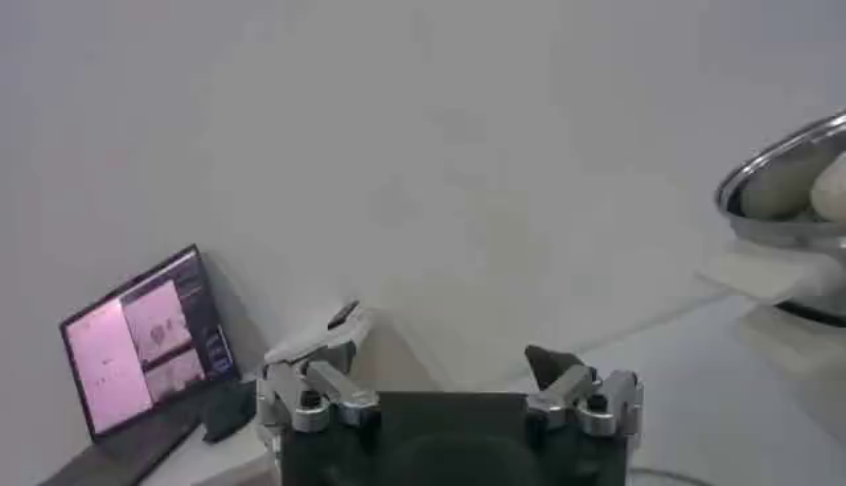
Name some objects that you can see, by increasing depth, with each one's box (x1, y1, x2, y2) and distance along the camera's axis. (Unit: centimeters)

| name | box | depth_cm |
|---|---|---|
| metal bowl | [715, 111, 846, 250] | 32.2 |
| white egg | [810, 153, 846, 222] | 37.7 |
| open laptop | [42, 246, 239, 486] | 79.1 |

